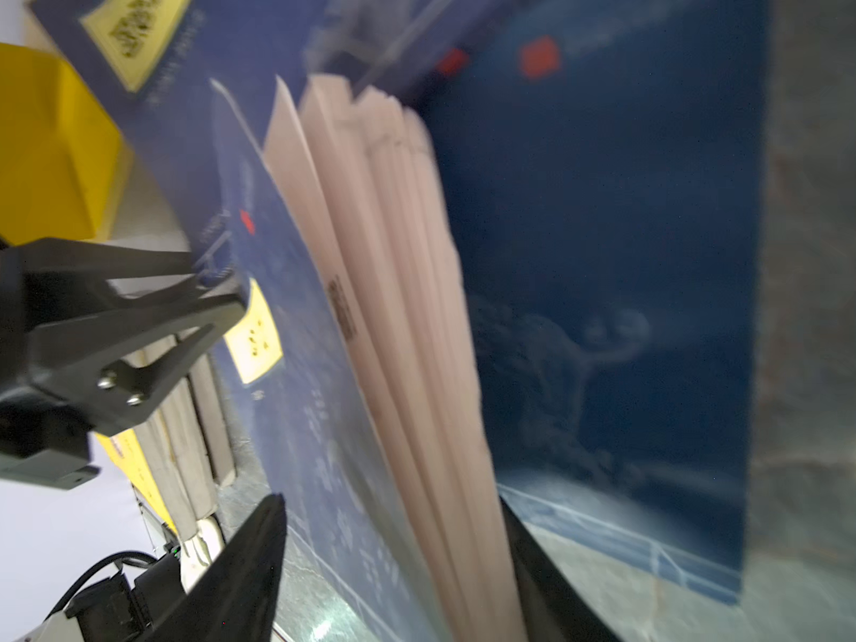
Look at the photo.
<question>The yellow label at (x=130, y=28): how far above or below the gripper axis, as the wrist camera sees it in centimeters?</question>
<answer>Up 11.7 centimeters</answer>
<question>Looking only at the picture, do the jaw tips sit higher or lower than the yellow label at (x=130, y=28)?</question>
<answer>Lower</answer>
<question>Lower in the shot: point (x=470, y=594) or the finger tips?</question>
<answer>Point (x=470, y=594)</answer>
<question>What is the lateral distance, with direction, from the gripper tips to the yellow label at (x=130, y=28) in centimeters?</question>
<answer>Left 9.6 centimeters</answer>
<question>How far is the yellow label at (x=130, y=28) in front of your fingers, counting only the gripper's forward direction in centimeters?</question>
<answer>11.3 centimeters</answer>
